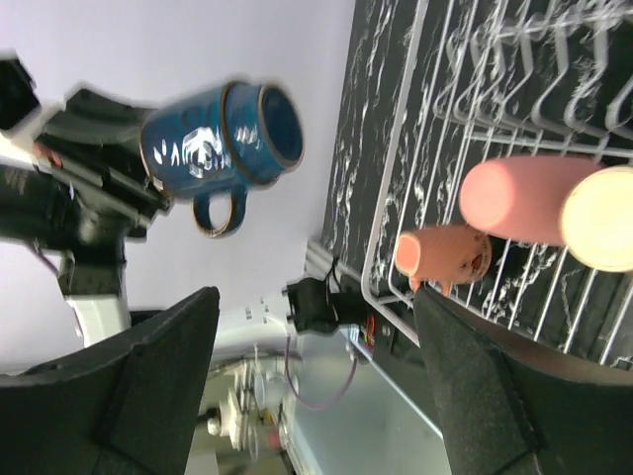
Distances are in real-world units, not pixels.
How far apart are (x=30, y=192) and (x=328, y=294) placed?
0.433 meters

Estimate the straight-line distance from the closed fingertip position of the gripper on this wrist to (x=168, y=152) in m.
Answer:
0.129

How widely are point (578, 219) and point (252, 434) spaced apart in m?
1.423

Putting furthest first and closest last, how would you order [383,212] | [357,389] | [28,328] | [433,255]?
1. [28,328]
2. [357,389]
3. [383,212]
4. [433,255]

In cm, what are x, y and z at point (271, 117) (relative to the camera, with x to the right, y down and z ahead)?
(-2.7, -6.9, 21.4)

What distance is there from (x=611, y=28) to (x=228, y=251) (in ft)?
2.492

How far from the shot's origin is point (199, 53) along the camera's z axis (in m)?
0.758

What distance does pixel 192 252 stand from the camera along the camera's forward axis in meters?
0.865

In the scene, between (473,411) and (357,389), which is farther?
(357,389)

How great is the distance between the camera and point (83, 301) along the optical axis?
0.398 meters

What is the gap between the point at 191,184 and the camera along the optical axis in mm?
226

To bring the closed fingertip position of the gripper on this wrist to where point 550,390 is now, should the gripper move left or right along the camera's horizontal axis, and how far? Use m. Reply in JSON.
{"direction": "right", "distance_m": 0.038}

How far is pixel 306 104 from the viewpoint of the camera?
2.846ft

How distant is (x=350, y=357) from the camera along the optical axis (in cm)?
74.2

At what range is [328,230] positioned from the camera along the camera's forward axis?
0.858m

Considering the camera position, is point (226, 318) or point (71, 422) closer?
point (71, 422)

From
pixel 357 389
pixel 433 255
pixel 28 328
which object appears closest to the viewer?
pixel 433 255

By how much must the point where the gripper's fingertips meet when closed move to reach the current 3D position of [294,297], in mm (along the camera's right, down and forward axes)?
(-41, 71, 482)

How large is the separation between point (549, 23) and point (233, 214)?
0.383 m

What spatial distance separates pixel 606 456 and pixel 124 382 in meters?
0.082

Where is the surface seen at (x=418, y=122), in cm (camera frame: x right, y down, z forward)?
(14.8, -18.0, 58.1)

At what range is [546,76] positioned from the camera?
15.50 inches

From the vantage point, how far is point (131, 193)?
0.974ft

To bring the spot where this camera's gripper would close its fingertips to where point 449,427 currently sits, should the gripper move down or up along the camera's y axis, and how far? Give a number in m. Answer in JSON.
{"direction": "down", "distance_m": 0.033}

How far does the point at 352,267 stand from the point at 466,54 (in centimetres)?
41.0

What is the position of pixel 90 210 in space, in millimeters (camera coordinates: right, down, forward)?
(-199, -27, 333)

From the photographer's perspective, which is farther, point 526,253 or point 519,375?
point 526,253
